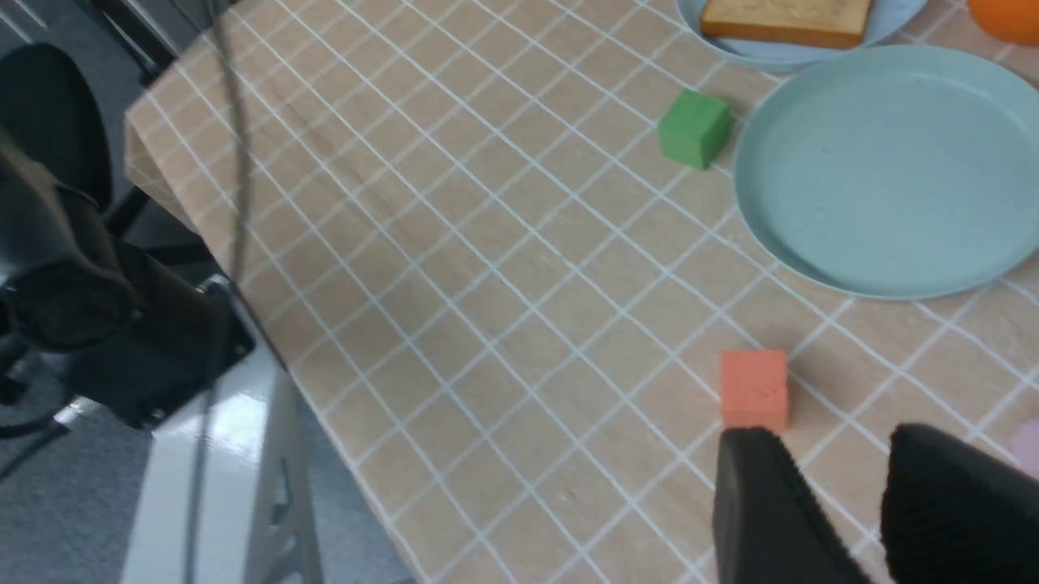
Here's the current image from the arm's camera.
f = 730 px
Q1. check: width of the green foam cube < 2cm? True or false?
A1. False.

